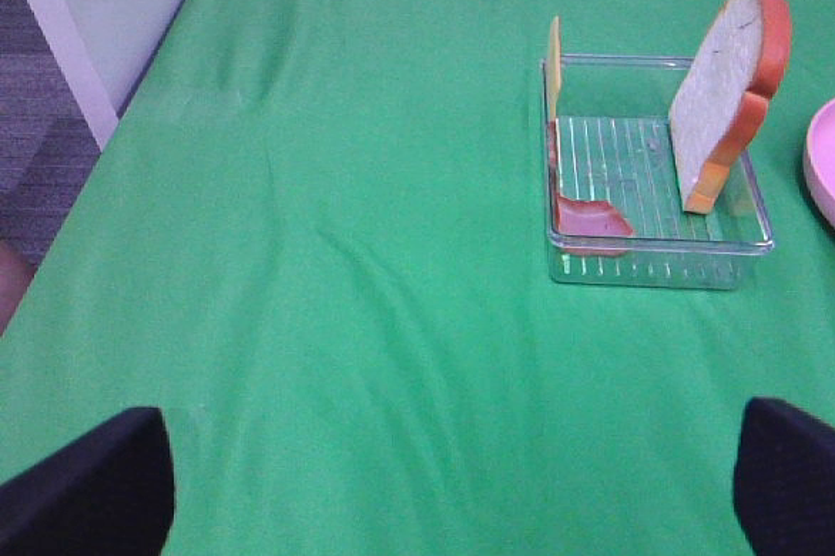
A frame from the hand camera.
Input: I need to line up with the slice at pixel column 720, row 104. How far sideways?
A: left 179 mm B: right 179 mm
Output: B: right 179 mm
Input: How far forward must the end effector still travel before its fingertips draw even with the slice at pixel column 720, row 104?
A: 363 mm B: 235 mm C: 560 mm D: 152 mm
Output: A: 363 mm
